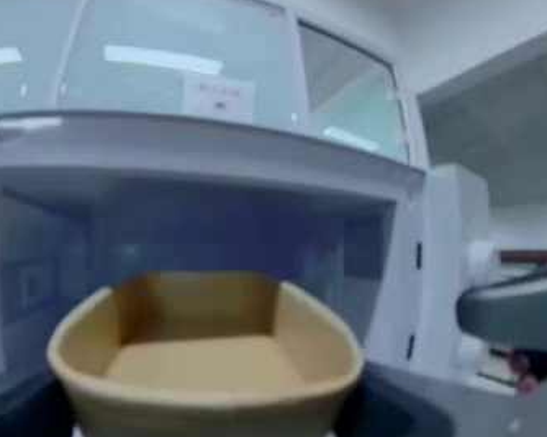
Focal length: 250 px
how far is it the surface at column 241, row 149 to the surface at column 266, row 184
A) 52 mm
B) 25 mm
B
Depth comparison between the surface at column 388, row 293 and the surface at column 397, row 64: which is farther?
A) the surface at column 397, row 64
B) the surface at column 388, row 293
A
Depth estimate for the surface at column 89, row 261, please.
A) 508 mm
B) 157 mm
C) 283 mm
C
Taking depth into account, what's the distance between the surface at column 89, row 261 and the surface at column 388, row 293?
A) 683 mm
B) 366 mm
B
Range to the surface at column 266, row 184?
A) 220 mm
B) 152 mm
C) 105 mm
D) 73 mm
B
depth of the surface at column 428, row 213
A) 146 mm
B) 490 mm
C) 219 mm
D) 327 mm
C
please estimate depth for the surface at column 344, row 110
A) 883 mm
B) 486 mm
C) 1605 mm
C
